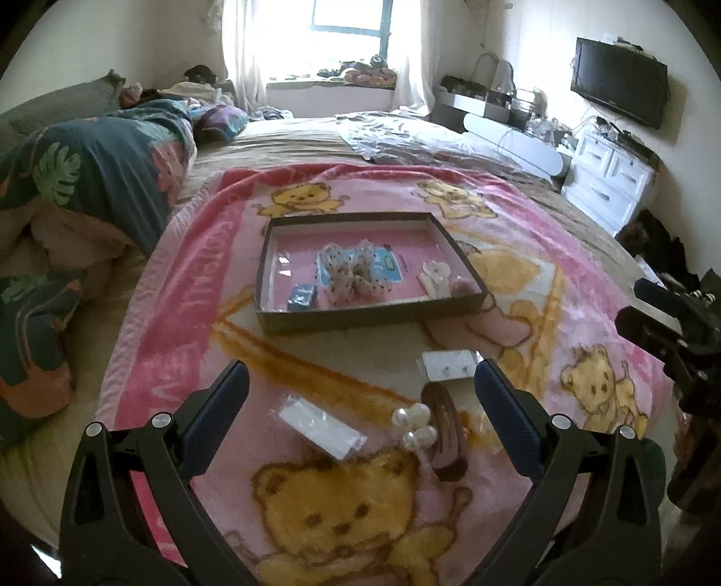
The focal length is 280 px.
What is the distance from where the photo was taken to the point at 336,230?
493 millimetres

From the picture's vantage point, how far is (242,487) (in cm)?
18.6

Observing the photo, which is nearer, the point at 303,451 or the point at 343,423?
the point at 303,451

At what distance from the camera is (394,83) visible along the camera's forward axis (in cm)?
230.5

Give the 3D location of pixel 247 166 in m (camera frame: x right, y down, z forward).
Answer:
(-0.364, -0.391, 0.783)

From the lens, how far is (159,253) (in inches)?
15.18

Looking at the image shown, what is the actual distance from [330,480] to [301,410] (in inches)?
2.81

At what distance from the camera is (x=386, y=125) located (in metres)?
1.337

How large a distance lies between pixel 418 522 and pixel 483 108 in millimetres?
2552

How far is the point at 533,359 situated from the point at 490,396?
0.291 m

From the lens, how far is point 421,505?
0.183m

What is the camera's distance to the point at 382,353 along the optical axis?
1.036 ft

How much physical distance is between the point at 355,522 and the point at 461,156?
1.106 m

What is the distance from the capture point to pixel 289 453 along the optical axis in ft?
0.714

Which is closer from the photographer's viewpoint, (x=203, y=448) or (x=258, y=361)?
(x=203, y=448)

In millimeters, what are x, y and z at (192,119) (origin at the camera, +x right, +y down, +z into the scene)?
(-770, -770, 928)

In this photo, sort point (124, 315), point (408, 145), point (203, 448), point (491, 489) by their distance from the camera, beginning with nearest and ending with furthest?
1. point (203, 448)
2. point (491, 489)
3. point (124, 315)
4. point (408, 145)
